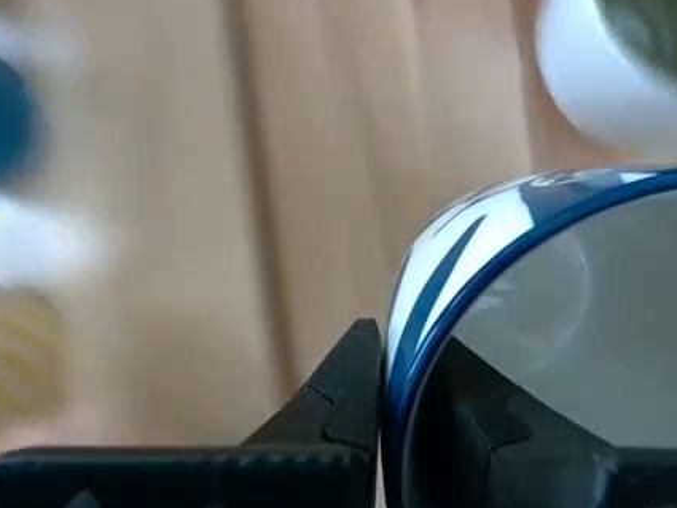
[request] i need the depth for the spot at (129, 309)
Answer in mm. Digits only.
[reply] 229
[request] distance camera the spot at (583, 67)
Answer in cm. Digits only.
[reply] 17.4
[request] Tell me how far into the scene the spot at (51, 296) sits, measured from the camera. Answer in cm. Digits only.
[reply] 23.9
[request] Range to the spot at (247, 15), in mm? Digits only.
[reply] 253
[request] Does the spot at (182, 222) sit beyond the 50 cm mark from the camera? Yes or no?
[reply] No
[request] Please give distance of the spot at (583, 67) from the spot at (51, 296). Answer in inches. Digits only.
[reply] 9.5
